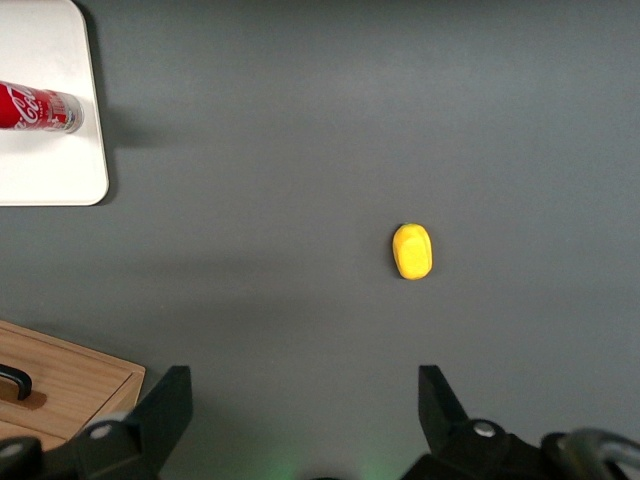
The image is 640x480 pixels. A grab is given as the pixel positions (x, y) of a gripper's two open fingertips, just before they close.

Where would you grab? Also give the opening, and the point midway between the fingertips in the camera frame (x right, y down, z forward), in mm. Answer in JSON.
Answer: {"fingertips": [[385, 250], [433, 247]], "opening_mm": 70, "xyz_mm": [121, 13, 554]}

